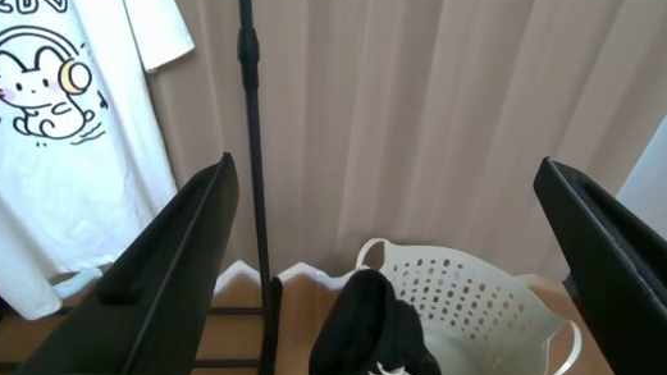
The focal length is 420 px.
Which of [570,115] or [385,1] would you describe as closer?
[385,1]

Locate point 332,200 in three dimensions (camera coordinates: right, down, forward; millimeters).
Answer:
(0, 34, 1115)

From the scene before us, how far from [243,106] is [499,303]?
761 millimetres

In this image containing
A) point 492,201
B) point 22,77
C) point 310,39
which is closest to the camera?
point 22,77

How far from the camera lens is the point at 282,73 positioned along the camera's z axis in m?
0.92

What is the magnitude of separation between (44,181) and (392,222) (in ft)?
2.62

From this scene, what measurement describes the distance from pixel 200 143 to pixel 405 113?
1.601 ft

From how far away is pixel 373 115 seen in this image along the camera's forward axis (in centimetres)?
96.7

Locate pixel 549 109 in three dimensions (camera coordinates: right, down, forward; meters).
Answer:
(0.512, -0.185, 0.954)

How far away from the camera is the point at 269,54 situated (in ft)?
2.85

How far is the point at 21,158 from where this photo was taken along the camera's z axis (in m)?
0.73

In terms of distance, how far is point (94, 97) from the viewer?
0.74m

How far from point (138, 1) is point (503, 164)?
2.888ft

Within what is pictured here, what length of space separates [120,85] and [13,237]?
12.65 inches

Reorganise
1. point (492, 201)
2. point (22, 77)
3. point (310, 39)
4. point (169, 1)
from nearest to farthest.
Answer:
1. point (22, 77)
2. point (169, 1)
3. point (310, 39)
4. point (492, 201)

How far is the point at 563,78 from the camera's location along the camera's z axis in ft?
2.97

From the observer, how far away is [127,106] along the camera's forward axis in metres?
0.81

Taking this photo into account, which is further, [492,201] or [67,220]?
[492,201]

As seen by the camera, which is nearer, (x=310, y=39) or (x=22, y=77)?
(x=22, y=77)

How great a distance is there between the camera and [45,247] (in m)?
0.84

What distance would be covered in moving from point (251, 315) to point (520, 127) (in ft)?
2.89

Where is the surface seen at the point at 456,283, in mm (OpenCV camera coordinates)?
(317, 246, 1049)

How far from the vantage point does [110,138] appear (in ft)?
2.60
